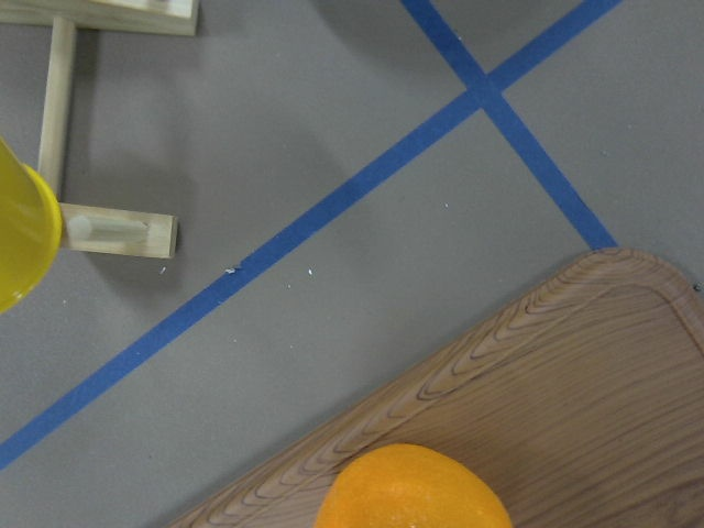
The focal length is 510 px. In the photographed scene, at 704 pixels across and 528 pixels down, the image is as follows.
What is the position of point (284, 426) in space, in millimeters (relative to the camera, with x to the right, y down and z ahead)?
(-26, 62, 199)

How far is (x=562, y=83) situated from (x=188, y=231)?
15.2cm

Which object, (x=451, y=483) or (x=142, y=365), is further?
(x=142, y=365)

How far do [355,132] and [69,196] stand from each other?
0.12 metres

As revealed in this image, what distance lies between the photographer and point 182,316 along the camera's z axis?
20.1 cm

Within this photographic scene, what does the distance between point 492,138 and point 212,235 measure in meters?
0.11

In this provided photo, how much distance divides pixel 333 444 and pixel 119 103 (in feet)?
0.50

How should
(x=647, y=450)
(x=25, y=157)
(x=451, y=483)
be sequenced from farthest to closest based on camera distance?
(x=25, y=157), (x=647, y=450), (x=451, y=483)

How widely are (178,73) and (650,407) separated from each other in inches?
8.35

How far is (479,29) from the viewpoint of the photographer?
0.19 m

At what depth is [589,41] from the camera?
0.19 meters

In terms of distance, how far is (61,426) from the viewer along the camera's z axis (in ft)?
0.68

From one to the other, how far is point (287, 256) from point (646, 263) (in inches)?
5.07

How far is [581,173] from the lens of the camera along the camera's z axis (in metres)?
0.19

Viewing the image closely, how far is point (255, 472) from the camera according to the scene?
19.0cm

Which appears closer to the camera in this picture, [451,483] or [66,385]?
[451,483]

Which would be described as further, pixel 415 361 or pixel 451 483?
pixel 415 361

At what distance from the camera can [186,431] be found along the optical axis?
203 mm

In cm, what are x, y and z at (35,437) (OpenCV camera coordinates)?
(-12.9, 7.0, 20.7)

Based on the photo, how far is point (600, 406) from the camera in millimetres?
180

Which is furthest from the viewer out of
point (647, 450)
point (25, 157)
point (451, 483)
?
point (25, 157)

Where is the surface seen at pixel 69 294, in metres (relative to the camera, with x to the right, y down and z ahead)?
(-0.112, 0.011, 0.203)

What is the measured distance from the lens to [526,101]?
7.48 inches
